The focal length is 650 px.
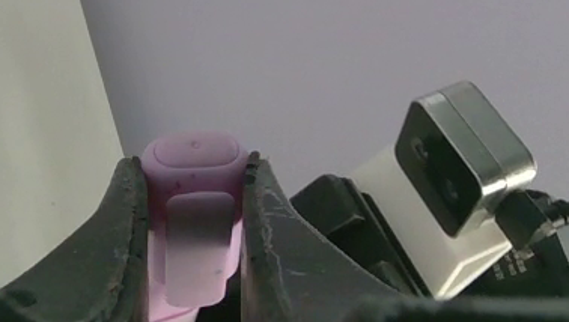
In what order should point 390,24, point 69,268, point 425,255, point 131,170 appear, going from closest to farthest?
point 69,268, point 131,170, point 425,255, point 390,24

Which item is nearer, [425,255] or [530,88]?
[425,255]

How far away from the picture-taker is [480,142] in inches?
8.79

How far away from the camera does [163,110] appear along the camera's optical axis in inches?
36.09

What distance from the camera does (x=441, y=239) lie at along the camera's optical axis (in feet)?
0.81

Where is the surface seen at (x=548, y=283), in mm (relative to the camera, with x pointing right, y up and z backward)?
(104, -48, -277)

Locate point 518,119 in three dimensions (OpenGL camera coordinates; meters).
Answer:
(0.264, 0.050, -0.772)

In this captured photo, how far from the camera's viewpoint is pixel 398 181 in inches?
10.06

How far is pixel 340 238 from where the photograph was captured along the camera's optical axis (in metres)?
0.25

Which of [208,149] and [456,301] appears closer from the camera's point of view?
[456,301]

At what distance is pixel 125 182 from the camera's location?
12.5 centimetres

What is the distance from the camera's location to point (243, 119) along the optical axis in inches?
34.65

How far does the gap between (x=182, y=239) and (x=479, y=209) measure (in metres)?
0.12

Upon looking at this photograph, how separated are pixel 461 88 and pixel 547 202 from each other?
46 mm

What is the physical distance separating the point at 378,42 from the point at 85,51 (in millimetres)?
395

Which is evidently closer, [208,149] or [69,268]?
[69,268]

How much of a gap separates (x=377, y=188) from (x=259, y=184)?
0.459 feet

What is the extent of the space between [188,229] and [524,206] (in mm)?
131

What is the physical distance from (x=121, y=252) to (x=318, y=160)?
0.77 metres

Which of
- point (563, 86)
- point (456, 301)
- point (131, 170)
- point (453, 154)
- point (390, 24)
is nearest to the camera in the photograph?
point (456, 301)

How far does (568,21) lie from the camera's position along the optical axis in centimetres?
74.5

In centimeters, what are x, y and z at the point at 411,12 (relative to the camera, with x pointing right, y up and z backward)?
(15.3, 18.2, -79.7)

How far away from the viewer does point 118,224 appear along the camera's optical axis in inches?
4.00
